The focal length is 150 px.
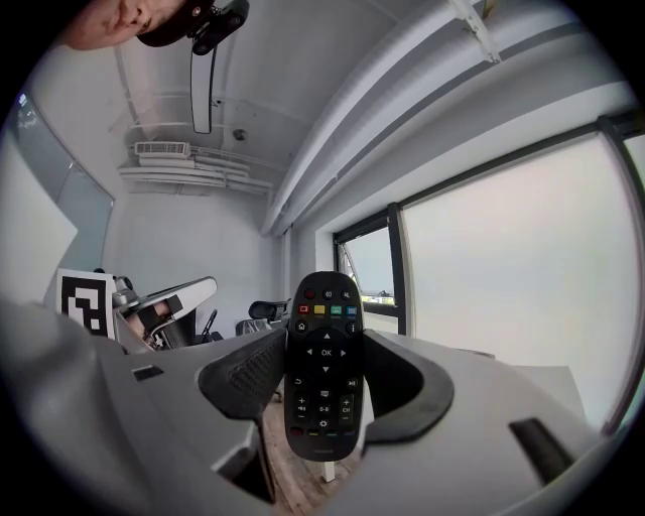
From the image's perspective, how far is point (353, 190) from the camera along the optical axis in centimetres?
124.7

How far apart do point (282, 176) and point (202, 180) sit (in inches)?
54.67

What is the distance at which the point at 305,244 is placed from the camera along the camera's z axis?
208.9 cm

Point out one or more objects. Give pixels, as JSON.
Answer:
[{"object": "black remote control", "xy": [325, 366]}]

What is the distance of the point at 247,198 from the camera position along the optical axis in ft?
8.179

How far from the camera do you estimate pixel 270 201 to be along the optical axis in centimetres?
222.2

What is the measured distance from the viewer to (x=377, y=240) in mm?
1506

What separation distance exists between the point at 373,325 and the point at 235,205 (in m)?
2.768

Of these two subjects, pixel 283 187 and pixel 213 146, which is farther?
pixel 213 146

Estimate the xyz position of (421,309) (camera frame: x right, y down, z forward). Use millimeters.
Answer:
(726, 399, 1001)

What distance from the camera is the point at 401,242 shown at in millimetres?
1113

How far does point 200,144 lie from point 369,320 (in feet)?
11.412

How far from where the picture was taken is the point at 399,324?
104.9 cm

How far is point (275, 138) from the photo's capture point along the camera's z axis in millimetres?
1895

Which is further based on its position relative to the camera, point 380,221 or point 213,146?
point 213,146

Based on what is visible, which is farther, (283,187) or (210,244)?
(210,244)

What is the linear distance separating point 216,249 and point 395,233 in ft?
8.243

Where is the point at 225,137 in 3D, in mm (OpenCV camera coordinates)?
(-1464, -1753, 1658)
